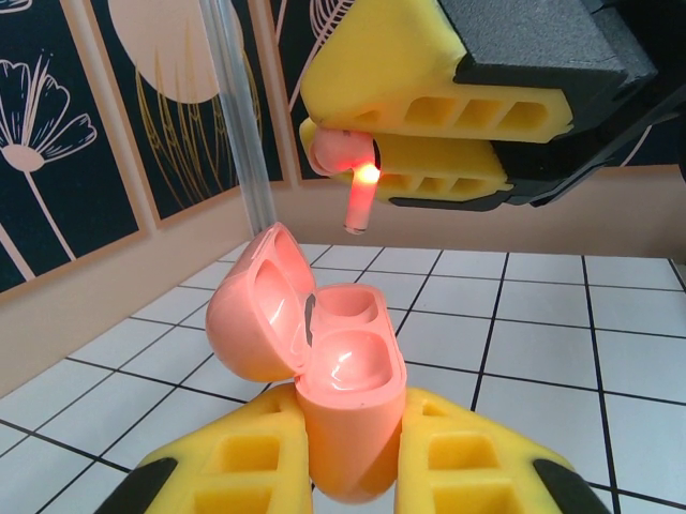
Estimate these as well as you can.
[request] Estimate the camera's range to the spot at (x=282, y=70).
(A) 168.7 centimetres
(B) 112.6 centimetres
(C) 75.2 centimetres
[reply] (C) 75.2 centimetres
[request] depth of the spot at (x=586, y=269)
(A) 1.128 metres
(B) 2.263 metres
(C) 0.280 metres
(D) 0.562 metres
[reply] (D) 0.562 metres
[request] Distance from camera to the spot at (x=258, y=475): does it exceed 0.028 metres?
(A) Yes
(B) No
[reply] (A) Yes
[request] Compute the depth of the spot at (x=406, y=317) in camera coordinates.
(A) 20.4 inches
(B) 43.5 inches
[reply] (A) 20.4 inches
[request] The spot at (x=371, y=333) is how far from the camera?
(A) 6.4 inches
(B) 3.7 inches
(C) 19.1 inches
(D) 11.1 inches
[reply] (B) 3.7 inches
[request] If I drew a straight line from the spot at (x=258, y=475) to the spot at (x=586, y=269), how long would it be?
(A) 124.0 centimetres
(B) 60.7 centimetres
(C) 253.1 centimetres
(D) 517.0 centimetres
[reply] (B) 60.7 centimetres
